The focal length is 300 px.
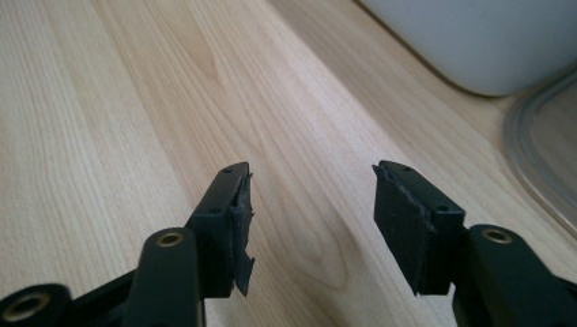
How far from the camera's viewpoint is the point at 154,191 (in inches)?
5.07

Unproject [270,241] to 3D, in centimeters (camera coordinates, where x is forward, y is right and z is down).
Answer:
(12.0, -0.7, 3.2)

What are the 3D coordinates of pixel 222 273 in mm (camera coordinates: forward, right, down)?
(71, -16, 27)

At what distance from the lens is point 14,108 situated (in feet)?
0.485

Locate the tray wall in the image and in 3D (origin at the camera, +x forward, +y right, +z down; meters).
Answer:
(490, 41), at (0.122, 0.084, -0.050)

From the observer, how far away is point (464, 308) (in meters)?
0.063

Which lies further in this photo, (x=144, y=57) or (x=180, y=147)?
(x=144, y=57)

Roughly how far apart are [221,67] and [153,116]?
0.145ft

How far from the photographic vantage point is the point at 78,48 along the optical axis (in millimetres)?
165

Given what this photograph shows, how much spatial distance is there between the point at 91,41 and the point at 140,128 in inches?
2.81

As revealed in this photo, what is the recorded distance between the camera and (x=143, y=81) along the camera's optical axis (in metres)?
0.155

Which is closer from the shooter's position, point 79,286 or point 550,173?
point 79,286

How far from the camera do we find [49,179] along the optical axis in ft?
0.430

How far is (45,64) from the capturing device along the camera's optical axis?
0.525ft

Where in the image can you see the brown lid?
(545, 169)

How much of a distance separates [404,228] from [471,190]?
0.242ft

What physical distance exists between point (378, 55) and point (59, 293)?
166 mm

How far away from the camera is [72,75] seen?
0.157m

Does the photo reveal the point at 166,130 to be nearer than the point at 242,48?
Yes
